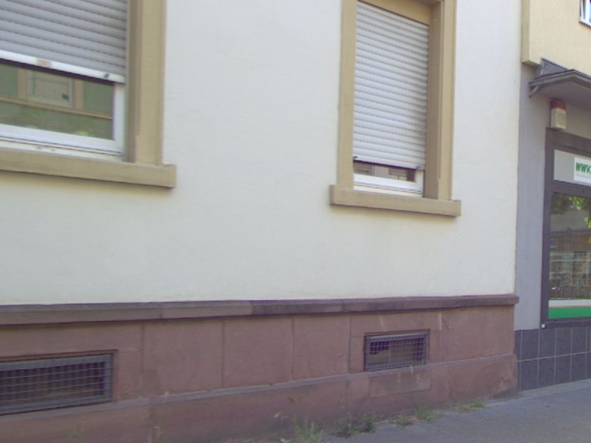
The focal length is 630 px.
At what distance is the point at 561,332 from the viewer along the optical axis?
22.7 feet

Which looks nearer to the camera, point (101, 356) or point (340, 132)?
point (101, 356)

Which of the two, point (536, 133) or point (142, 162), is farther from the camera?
point (536, 133)

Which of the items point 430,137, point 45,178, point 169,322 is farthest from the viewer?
point 430,137

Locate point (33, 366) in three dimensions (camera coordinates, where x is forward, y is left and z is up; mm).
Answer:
(3981, 1580, -861)

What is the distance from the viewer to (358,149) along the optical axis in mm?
5562

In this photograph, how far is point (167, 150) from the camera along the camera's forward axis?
4.50 meters

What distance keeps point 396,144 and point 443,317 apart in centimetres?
163

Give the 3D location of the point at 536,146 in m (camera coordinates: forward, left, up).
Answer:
(6.79, -2.68, 0.80)

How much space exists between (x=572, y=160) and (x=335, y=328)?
12.9 feet

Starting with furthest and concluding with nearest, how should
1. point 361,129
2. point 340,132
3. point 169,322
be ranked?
1. point 361,129
2. point 340,132
3. point 169,322

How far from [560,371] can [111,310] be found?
522 cm

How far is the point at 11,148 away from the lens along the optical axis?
12.7 ft

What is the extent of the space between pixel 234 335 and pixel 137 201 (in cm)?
112

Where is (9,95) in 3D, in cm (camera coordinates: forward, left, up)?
(454, 190, 80)

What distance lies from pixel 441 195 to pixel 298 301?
190cm

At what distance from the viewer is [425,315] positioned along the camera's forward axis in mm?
5639

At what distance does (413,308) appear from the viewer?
5579 mm

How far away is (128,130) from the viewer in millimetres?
4485

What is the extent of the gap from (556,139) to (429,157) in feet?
6.63

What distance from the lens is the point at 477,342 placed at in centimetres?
603

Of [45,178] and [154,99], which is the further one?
[154,99]

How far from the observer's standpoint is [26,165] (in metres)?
3.90
